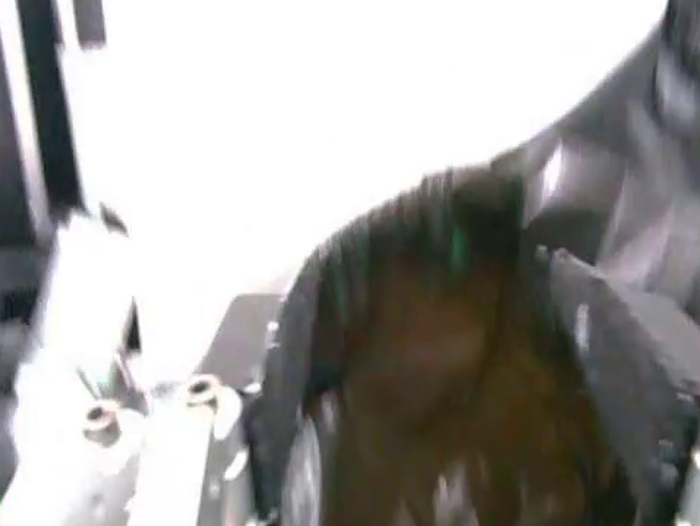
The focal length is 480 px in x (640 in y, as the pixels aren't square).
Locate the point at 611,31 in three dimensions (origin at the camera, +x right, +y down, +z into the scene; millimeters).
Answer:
(218, -145, 385)

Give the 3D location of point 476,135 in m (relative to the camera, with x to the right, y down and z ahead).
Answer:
(0.125, -0.094, 0.467)

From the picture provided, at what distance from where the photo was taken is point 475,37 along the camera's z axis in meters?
0.449

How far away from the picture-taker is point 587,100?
38.4cm

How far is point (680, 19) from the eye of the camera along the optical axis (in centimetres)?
33.8

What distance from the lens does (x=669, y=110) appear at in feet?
1.159

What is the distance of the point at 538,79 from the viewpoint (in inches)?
16.73

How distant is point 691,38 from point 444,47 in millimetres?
209

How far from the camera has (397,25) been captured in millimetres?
488

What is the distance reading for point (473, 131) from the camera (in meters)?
0.468

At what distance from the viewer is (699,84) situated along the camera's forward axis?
0.339 metres

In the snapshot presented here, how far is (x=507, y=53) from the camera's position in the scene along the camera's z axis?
0.436 metres

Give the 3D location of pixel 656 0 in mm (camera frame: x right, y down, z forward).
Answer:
(244, -157, 364)
